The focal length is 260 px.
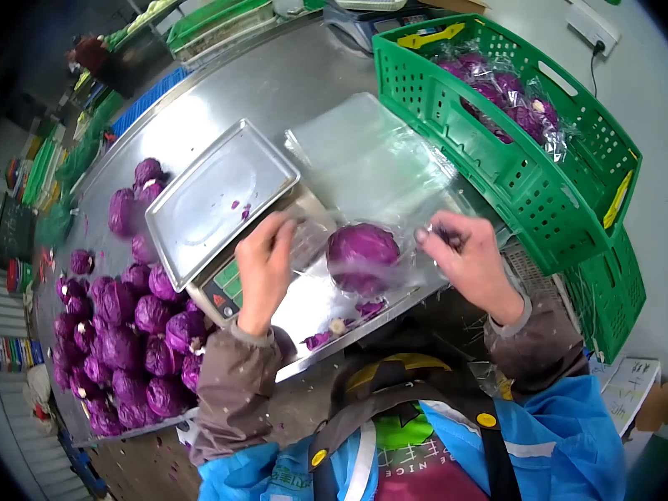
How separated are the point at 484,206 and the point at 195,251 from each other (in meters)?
0.622

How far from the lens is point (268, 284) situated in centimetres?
25.4

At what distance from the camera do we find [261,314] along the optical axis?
25.6cm

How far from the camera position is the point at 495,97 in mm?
427

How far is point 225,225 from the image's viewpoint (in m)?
0.465

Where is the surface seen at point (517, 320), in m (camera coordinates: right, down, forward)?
(0.178, 0.067, 0.195)

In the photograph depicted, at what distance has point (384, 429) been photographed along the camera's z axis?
8.99 inches

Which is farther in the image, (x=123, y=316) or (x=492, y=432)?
(x=123, y=316)

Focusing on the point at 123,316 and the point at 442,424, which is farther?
the point at 123,316

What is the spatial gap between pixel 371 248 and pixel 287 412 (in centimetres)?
123.4

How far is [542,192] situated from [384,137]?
0.385 meters

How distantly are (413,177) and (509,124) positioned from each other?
26.6 cm

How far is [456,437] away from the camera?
0.581 ft

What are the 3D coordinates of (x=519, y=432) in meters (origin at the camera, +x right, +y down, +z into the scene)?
(0.184, 0.179, 0.153)

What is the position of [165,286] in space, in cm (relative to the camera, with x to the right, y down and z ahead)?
(-38.2, 8.0, 48.7)

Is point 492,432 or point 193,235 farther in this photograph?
point 193,235

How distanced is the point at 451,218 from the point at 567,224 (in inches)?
11.25

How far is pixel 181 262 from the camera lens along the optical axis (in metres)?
0.455

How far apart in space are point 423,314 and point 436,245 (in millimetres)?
1049

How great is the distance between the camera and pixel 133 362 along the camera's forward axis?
1.388 ft

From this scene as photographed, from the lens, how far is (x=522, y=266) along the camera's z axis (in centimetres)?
82.6
